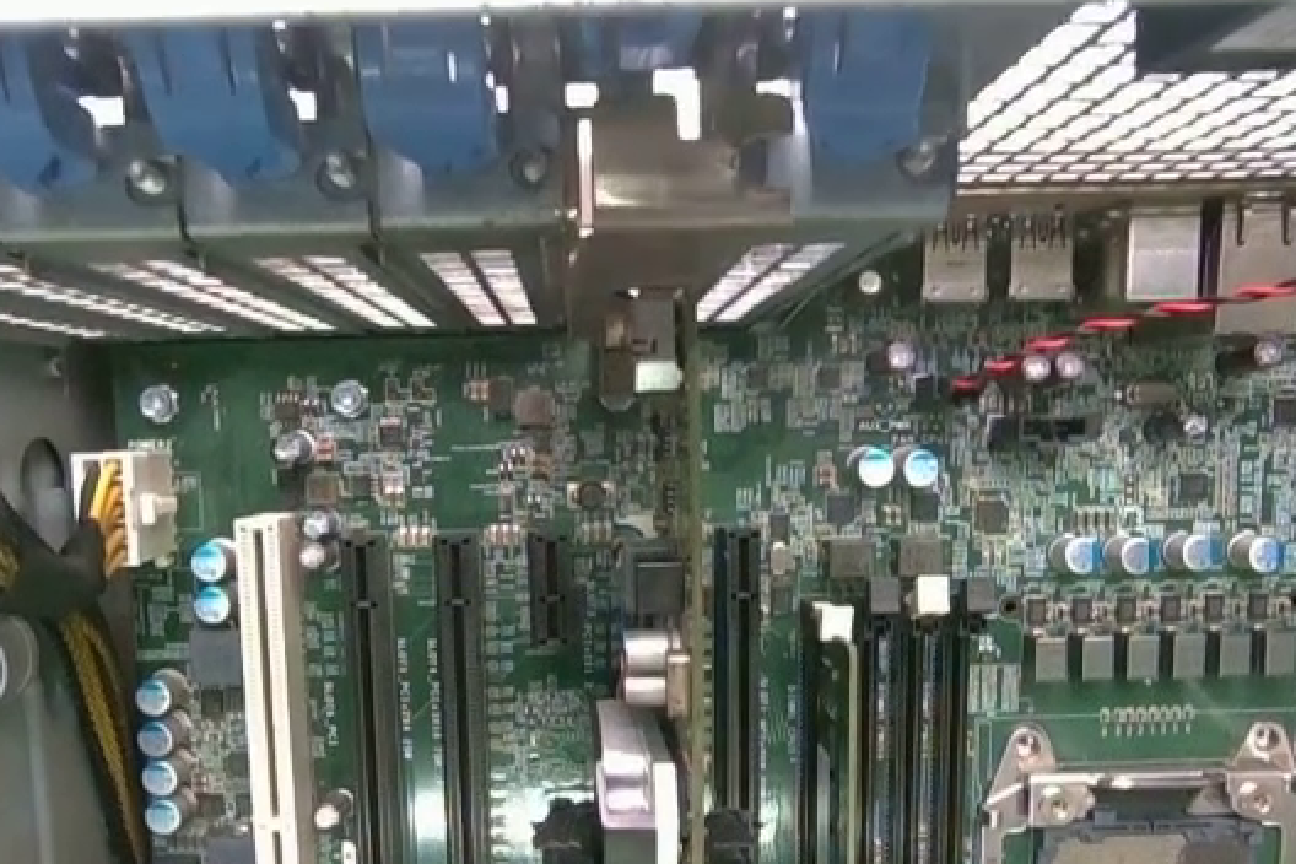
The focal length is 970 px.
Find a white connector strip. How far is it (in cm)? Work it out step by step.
Position in the image: (263, 538)
Edge pixels: (247, 712), (308, 708)
Span in pixels = √((308 − 247)² + (712 − 708)²) = 61 px
Real span ≈ 1.3 cm
Distance = focal length × real span / span in pixels = 970 × 1.3 / 61 = 20.7 cm
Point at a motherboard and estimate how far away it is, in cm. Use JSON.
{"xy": [1027, 565], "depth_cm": 21.7}
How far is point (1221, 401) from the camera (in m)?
0.214
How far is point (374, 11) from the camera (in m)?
0.060
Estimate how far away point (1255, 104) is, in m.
0.131
